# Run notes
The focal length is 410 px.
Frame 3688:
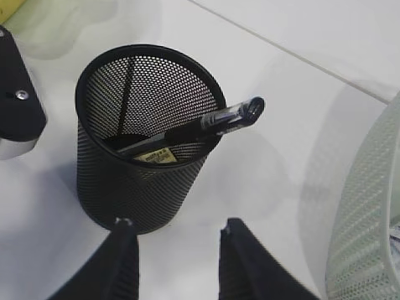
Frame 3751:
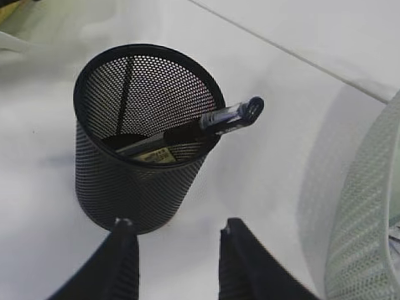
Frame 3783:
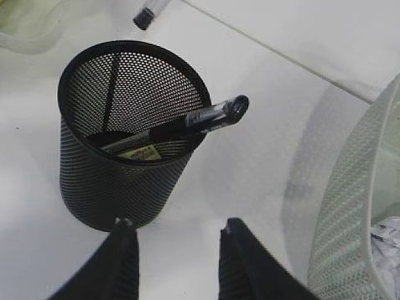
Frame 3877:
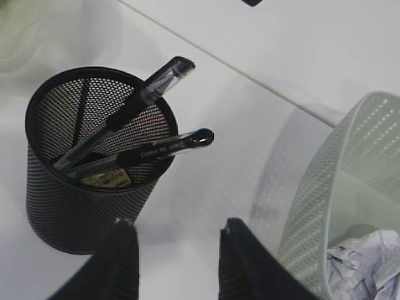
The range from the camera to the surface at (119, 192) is 206 mm.
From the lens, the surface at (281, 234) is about 349 mm away.
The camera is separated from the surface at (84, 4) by 419 mm.
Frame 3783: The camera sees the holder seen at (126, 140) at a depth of 259 mm.
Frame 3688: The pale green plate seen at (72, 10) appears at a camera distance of 378 mm.
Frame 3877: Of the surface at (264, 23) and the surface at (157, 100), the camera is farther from the surface at (264, 23).
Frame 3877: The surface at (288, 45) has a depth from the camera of 494 mm.
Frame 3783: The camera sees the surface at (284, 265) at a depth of 307 mm.
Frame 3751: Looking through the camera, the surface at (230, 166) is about 336 mm away.
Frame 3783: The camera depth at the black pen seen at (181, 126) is 219 mm.
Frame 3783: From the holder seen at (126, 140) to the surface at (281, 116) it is 177 mm.
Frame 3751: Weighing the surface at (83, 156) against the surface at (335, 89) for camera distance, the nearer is the surface at (83, 156).
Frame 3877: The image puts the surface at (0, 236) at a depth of 270 mm.
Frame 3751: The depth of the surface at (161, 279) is 275 mm.
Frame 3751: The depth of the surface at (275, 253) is 306 mm.
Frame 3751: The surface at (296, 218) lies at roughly 326 mm from the camera.
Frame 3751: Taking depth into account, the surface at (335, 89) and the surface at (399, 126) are 147 mm apart.
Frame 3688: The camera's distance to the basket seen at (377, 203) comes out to 248 mm.
